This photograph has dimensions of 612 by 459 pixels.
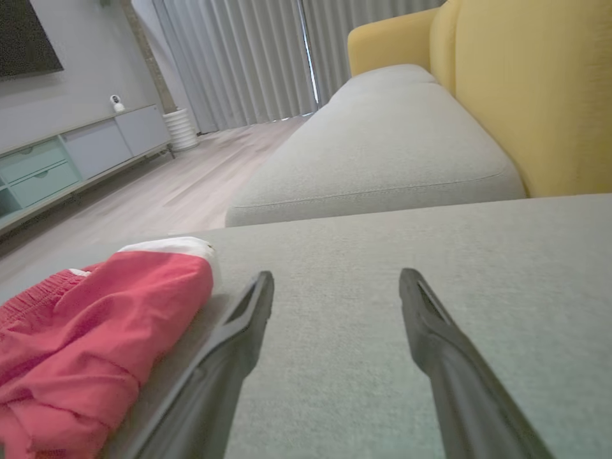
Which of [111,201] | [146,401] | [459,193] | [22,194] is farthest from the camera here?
[111,201]

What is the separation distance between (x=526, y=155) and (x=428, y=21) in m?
2.229

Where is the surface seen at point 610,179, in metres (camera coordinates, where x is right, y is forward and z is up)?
(0.394, 0.373, 0.067)

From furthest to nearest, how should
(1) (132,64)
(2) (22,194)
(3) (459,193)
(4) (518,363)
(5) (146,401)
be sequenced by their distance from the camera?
(1) (132,64), (2) (22,194), (3) (459,193), (5) (146,401), (4) (518,363)

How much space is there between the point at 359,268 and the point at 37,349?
22.5 centimetres

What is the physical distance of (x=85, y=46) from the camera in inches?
108.12

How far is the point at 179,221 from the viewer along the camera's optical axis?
1.601m

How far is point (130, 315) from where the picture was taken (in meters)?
0.202

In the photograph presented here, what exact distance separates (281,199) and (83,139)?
2314 millimetres

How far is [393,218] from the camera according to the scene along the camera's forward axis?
34.5 centimetres

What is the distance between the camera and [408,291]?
0.093m

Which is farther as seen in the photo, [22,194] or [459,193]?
[22,194]

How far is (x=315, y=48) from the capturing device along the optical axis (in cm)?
333.6

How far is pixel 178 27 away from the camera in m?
3.590

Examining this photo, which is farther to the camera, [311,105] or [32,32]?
[311,105]

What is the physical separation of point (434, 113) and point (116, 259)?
78.1cm

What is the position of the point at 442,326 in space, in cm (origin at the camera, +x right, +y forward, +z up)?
(3.5, 7.7, -2.5)

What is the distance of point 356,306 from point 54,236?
222.3cm

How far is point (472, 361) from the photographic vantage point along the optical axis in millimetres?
65

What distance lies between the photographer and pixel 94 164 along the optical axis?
7.708ft

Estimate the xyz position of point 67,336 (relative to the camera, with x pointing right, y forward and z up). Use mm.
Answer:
(-153, 205, -69)

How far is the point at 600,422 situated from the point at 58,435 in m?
0.256

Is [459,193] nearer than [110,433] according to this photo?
No
